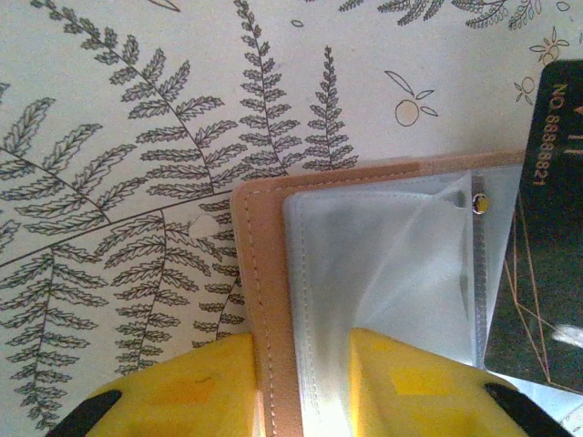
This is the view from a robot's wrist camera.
Estimate how far the spot at 348,399 lies from the card holder at 260,273 in the physical scene.
=> 44 mm
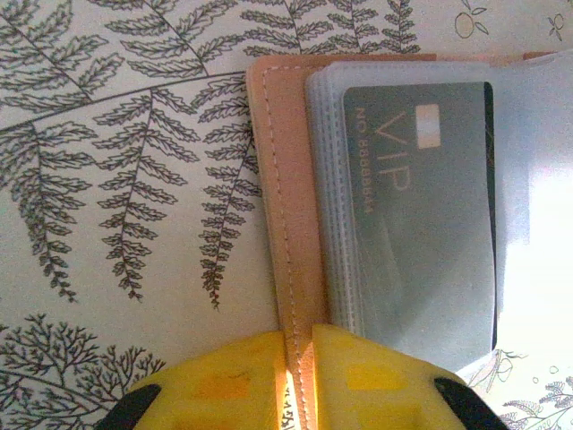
Estimate how far the spot at 375,294 lies from the card holder at 286,179 in the physical scene.
=> 36 mm
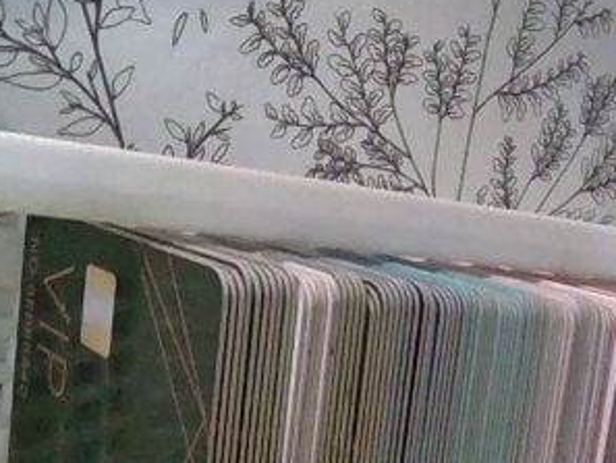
Estimate how far the spot at 177,366 lies from the credit cards at 561,428 in the physical scene.
=> 55 mm
